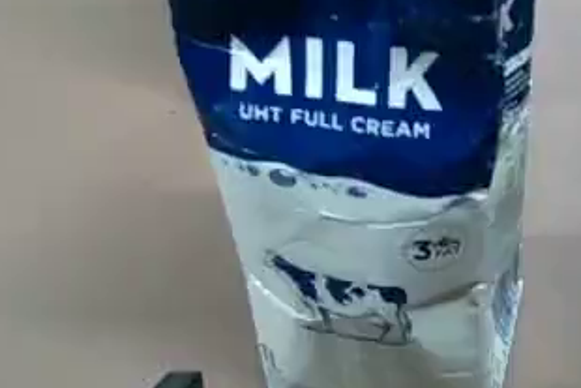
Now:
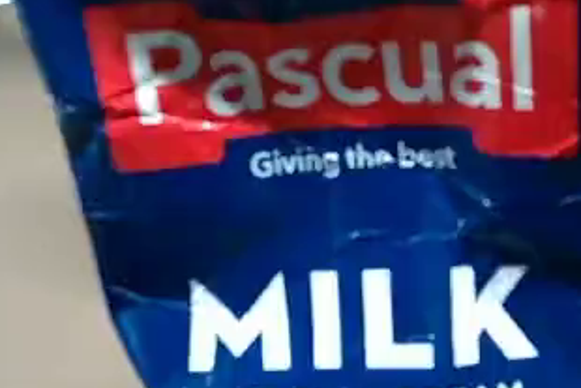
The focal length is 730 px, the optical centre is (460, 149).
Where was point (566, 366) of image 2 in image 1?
moved
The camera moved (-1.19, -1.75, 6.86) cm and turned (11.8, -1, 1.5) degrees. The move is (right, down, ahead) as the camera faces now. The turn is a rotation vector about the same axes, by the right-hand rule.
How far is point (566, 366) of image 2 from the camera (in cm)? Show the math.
Match in image 1: it moved, so can't triangulate
Depth by eye ≈ 8.3 cm
